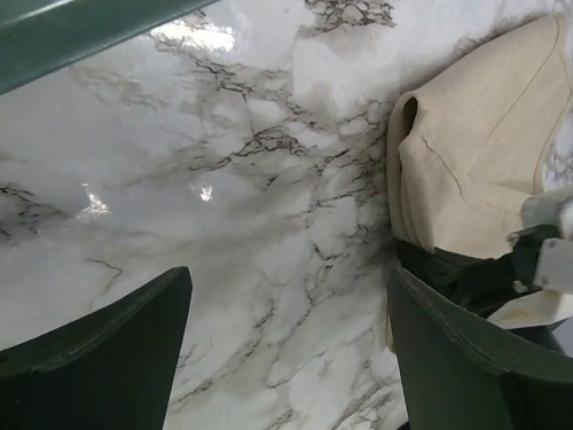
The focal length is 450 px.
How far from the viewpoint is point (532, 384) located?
53 millimetres

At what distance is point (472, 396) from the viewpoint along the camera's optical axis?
0.240 feet

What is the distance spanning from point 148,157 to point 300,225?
0.334ft

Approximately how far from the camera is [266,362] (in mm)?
275

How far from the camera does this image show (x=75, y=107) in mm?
153

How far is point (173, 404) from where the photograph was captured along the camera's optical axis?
23.3 cm

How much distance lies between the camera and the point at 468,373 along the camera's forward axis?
0.07 m

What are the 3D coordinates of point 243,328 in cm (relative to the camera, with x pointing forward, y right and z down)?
(25.0, -2.4, 6.3)

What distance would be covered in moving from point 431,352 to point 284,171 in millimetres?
146

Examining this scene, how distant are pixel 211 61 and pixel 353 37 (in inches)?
3.42

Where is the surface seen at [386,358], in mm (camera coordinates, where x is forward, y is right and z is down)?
(396, 90, 128)

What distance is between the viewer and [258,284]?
246mm

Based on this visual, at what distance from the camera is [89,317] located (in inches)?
3.98

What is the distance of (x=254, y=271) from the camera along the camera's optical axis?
241 mm

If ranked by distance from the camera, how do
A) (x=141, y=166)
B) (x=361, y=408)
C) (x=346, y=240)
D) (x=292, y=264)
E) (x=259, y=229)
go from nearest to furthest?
(x=141, y=166)
(x=259, y=229)
(x=292, y=264)
(x=346, y=240)
(x=361, y=408)

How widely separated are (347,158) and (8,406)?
0.22m

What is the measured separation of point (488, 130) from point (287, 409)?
269 mm

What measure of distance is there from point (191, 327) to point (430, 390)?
0.15 meters

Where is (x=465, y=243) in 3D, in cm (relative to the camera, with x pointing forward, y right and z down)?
(42.0, 17.1, 2.7)

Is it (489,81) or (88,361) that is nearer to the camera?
(88,361)

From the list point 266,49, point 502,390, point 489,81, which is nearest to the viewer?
point 502,390

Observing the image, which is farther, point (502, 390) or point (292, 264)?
point (292, 264)
